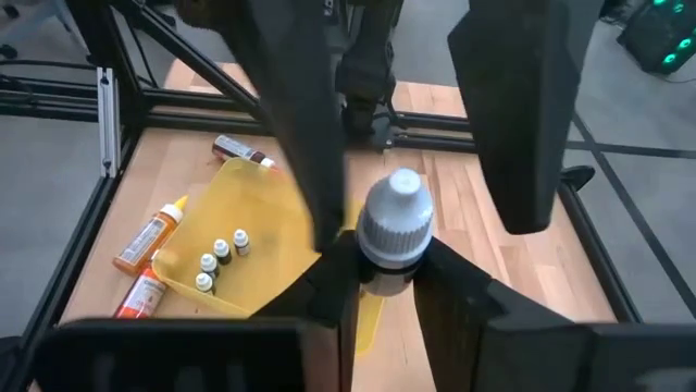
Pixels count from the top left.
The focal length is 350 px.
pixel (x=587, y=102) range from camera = 238.8 centimeters
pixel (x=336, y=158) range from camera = 7.6 centimeters
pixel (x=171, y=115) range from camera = 58.1 centimeters
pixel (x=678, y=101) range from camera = 254.3 centimeters
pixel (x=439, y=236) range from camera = 53.5 centimeters
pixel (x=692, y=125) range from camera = 238.7 centimeters
